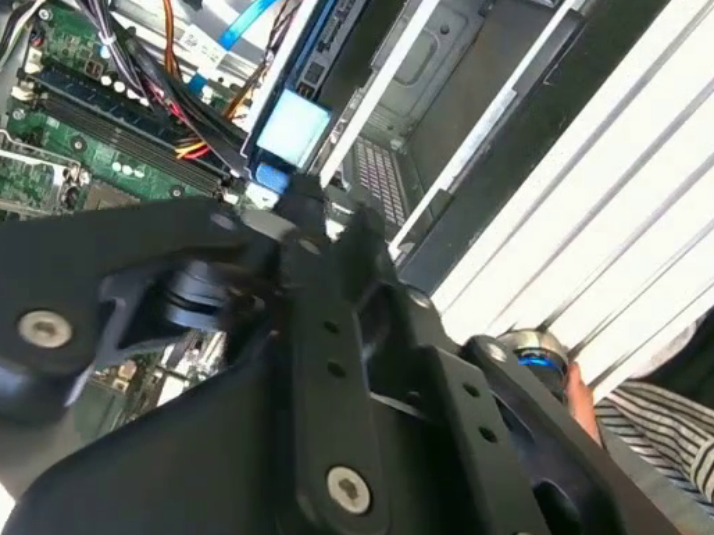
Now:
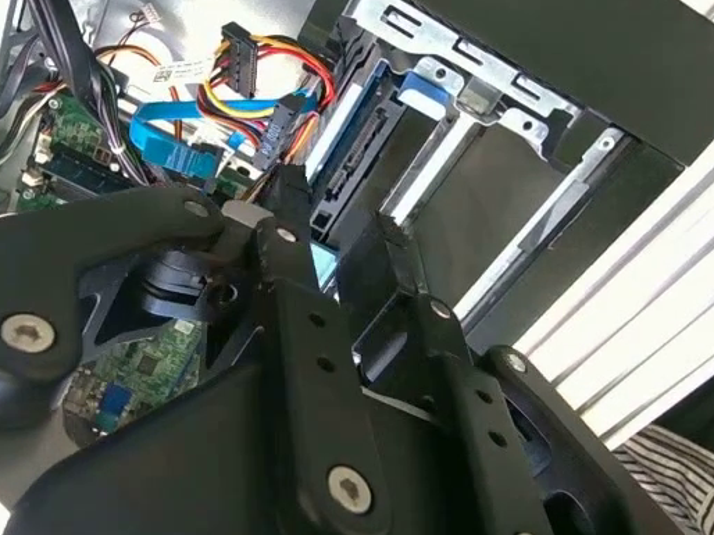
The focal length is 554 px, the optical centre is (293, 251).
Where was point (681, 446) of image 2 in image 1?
[673, 403]
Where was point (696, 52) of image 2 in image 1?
out of view
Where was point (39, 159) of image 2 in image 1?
[29, 69]
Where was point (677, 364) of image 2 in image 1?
[674, 296]
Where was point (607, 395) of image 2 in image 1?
[604, 331]
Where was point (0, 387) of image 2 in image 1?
on the gripper
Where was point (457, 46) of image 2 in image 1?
out of view
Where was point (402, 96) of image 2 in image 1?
out of view
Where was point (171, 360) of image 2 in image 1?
hidden
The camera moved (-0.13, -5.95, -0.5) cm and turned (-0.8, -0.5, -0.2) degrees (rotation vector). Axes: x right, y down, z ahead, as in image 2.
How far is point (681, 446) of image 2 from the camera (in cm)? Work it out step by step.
Match in image 1: (673, 403)
Lens distortion: small
With the camera's turn undone = (673, 403) rotated by (0.8, 0.5, 0.2) degrees = (678, 397)
Shift in y = 397 - 446 = -49 px
Pixels from centre = 397 - 251 = 146 px
Depth = (focal length × move down - pixels from centre × move ahead) / shift = (554 × (-5.95) - 146 × (-0.5)) / (-49) = (-3296.3 - (-73)) / (-49) = -3223.3 / (-49) = 65.8 cm
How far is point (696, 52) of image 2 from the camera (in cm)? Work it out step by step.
Match in image 1: out of view, so can't triangulate
Depth by eye ≈ 15.9 cm
